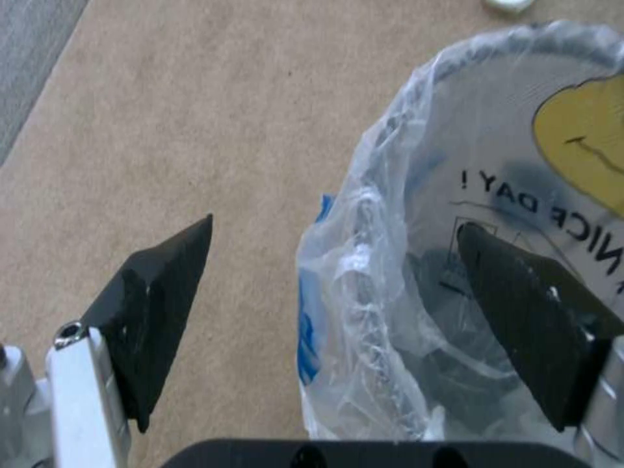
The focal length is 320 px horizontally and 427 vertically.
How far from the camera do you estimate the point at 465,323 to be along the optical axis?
39.3cm

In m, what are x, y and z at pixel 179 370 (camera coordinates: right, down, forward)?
(-0.178, 0.134, 0.424)

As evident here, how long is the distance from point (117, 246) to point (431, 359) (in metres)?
0.467

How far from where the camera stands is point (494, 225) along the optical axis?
1.080 feet

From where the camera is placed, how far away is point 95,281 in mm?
471

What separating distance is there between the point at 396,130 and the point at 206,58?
496mm

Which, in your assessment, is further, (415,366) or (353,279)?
(415,366)

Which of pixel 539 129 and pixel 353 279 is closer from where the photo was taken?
pixel 353 279

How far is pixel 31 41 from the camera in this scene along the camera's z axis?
64.7cm

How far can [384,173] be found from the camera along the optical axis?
0.198 m

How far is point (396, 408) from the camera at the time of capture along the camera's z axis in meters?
0.160

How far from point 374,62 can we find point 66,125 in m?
0.556

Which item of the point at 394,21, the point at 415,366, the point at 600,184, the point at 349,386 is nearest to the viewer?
the point at 349,386

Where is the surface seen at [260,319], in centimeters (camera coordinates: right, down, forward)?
(-7.1, 8.5, 43.6)

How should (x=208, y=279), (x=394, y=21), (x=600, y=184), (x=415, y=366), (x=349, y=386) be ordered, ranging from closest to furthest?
1. (x=349, y=386)
2. (x=600, y=184)
3. (x=415, y=366)
4. (x=208, y=279)
5. (x=394, y=21)

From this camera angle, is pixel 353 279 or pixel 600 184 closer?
pixel 353 279

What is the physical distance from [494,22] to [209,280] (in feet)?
1.849

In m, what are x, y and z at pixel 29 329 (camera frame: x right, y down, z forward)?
(-0.416, 0.102, 0.460)

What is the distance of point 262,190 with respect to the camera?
49.4 cm

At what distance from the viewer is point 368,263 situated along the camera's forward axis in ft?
0.592

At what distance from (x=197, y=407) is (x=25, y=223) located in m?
0.385

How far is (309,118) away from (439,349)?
32.3 cm

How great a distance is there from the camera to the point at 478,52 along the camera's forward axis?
8.30 inches
